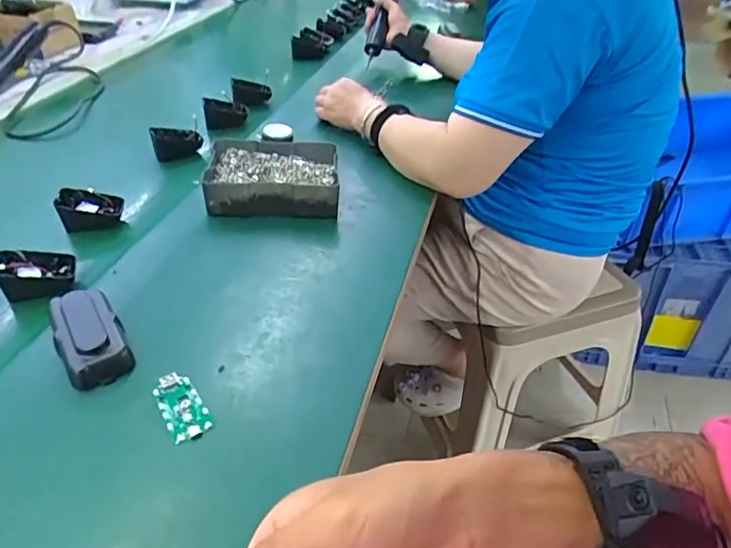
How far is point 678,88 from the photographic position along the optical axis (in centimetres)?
70.2

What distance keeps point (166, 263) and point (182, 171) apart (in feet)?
0.824

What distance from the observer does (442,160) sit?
2.320 feet

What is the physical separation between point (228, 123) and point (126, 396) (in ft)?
1.876

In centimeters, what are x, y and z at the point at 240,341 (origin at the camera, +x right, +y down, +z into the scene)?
(-11.5, 6.1, 49.5)

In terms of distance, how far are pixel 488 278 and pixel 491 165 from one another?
194 mm

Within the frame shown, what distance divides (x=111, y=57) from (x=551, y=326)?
41.32 inches

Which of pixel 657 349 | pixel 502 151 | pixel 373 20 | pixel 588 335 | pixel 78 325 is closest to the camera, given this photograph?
pixel 78 325

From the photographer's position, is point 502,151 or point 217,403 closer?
point 217,403

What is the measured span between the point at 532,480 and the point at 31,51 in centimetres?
118.5

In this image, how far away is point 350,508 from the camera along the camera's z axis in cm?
22.9

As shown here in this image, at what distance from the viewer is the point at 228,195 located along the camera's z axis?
0.633 meters

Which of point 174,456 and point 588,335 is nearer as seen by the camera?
point 174,456

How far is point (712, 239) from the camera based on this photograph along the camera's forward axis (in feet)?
4.223

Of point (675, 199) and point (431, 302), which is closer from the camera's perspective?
point (431, 302)

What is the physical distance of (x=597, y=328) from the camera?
37.13 inches

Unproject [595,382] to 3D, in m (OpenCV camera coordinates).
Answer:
(0.605, 0.284, 1.420)

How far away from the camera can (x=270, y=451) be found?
428 millimetres

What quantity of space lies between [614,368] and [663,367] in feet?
1.646

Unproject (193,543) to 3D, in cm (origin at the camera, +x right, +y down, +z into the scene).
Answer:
(-11.4, 17.9, 35.9)

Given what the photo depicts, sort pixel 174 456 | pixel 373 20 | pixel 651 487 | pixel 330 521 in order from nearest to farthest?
pixel 330 521
pixel 651 487
pixel 174 456
pixel 373 20

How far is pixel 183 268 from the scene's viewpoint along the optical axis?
22.12 inches

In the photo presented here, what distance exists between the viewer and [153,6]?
1.481 metres
